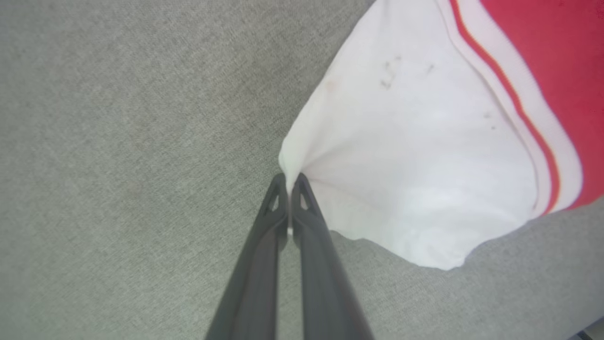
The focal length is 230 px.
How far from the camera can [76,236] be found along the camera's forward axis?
0.463 ft

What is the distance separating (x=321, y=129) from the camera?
0.113 m

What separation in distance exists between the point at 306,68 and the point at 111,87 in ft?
0.361

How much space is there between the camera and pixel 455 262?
130mm

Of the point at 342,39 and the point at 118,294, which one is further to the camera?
the point at 118,294

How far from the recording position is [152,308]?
14.6cm

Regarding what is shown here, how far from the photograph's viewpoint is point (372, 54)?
11.1cm

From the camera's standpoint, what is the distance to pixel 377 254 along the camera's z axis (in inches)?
5.21

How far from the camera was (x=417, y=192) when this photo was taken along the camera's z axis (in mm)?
118

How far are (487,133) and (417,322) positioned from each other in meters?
0.123

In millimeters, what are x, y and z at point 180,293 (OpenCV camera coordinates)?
(-77, 84, 143)

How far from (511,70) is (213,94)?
0.149 metres

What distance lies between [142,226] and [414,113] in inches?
6.55

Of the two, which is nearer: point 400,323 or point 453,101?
point 453,101

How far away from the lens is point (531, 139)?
11.0 centimetres

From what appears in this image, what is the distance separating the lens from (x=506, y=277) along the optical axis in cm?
13.7

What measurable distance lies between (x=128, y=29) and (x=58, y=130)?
0.249 feet

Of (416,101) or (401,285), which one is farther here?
(401,285)

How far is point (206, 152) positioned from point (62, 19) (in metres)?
0.118

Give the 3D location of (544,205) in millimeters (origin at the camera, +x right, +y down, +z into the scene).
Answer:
(129, 23, 115)

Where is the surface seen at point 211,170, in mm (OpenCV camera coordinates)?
(-50, 5, 128)
